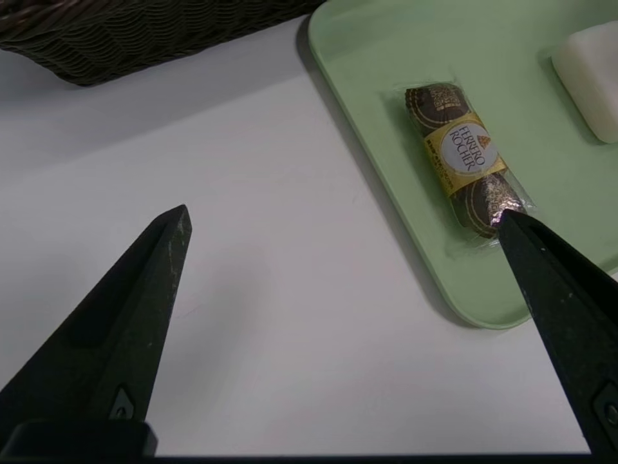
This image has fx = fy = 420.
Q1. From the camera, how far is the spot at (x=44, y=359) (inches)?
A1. about 2.8 inches

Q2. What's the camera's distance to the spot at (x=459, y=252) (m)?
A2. about 0.278 meters

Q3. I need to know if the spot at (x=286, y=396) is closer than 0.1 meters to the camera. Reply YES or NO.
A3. NO

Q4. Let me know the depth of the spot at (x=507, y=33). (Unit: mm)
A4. about 334 millimeters

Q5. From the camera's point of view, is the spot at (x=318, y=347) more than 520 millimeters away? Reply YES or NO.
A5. NO

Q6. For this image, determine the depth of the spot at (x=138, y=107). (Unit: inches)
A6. about 11.6 inches

